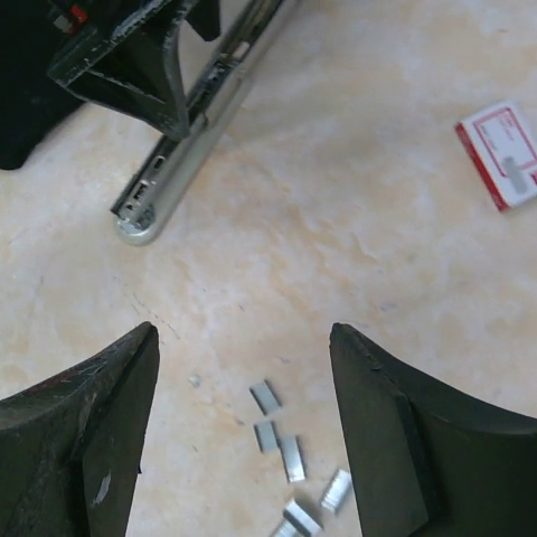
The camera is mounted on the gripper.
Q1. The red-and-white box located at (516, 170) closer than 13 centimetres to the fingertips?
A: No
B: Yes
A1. A

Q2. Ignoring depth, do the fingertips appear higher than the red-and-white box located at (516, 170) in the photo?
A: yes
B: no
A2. B

